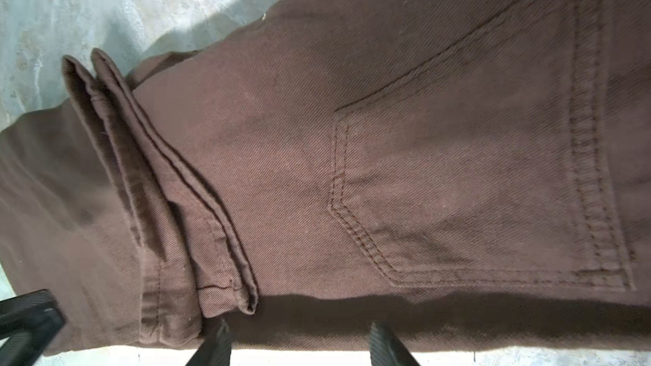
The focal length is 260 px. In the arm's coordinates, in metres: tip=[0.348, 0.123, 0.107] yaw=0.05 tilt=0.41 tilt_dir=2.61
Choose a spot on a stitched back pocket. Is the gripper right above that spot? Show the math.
Stitched back pocket: at (479, 163)
Spot straight below the gripper: (337, 243)
Gap right in the image ~ 0.070 m
Gap up in the image ~ 0.054 m
Image right, in the arm's axes = (cos(yaw), sin(yaw)) = (cos(0.05), sin(0.05)) = (0.999, 0.050)
Image up, in the arm's axes = (-sin(yaw), cos(yaw)) = (-0.050, 0.999)
Move = gap right * image right + gap up * image up = 0.070 * (0.999, 0.050) + 0.054 * (-0.050, 0.999) = (0.067, 0.057) m
Target = tip + move = (0.348, 0.123) + (0.067, 0.057) = (0.415, 0.180) m
Length of the move = sqrt(0.067**2 + 0.057**2) = 0.088 m
Lined up (within 0.02 m)? 0.088 >= 0.02, so no
